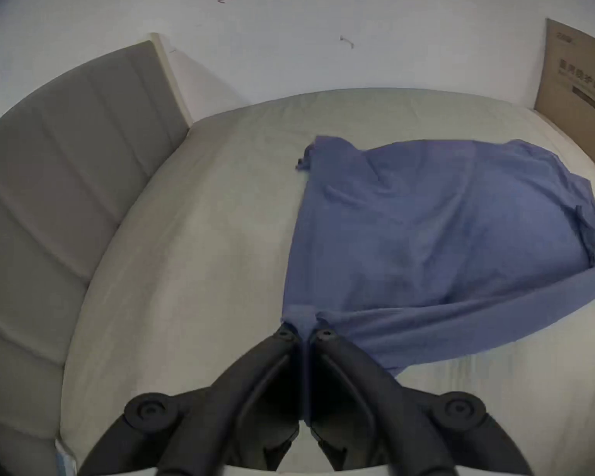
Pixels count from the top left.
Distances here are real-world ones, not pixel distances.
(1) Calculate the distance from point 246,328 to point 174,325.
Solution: 3.6 in.
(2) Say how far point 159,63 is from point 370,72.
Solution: 26.5 in.
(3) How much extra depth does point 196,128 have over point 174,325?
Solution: 16.1 in.
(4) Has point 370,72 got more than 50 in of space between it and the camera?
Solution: Nope.
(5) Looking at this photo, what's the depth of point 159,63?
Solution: 17.5 in.
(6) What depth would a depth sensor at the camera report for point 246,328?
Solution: 7.9 in.
